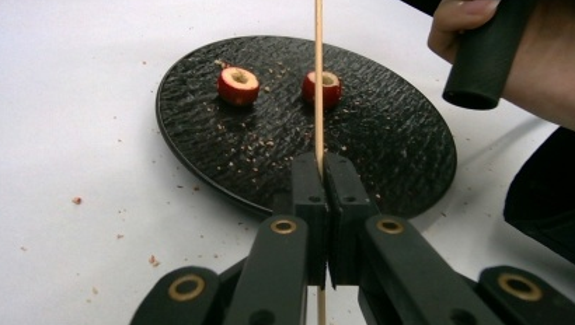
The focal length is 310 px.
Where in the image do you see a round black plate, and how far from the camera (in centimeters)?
(383, 133), 22.9 centimeters

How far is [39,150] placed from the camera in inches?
6.82

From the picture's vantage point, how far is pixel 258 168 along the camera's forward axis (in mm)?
176

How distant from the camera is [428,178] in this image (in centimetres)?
18.9

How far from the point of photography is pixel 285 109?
0.229 m

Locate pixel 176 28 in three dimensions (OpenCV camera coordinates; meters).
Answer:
(-0.114, -0.137, 0.308)

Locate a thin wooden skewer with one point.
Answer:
(320, 77)

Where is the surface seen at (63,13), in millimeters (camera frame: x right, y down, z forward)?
(-215, -143, 289)

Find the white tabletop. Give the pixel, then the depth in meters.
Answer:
(76, 98), 0.209 meters

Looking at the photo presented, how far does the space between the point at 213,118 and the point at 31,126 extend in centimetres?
10.9

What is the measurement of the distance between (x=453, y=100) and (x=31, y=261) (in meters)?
0.206

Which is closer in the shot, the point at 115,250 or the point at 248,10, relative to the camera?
the point at 115,250

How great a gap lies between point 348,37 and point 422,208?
0.280m

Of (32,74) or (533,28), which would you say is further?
(32,74)

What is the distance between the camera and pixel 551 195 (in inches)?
6.75

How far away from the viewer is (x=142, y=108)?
0.214 metres

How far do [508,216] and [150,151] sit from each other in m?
0.220

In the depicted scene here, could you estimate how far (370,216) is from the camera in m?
0.076

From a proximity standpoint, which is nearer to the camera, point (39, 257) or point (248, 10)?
point (39, 257)

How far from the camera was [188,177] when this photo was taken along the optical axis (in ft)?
0.589
